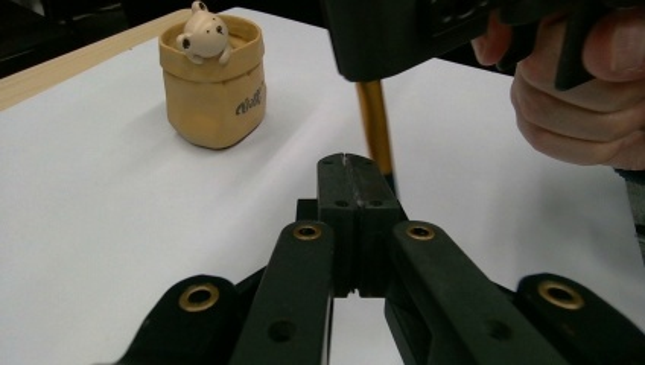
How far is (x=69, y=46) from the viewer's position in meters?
0.908

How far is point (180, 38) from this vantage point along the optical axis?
19.5 cm

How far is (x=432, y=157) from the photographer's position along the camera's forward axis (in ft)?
0.932

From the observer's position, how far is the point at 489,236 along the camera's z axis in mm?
230

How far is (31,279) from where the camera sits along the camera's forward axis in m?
0.184

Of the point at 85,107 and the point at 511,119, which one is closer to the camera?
the point at 85,107

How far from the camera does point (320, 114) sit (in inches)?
12.35

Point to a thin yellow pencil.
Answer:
(373, 120)

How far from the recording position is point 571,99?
0.413 feet

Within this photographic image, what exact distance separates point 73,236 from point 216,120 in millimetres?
118

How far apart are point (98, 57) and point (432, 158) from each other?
40.4 centimetres

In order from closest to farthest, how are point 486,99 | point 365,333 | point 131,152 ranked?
point 365,333 < point 131,152 < point 486,99

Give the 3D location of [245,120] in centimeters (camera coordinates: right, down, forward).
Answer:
(-6.2, -5.0, 26.4)

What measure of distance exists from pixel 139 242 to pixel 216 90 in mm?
113

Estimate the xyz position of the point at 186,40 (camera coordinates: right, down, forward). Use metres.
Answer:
(-0.082, -0.086, 0.197)

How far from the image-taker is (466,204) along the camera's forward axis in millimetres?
249

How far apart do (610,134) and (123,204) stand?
27.0 cm

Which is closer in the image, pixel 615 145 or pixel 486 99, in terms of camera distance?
pixel 615 145
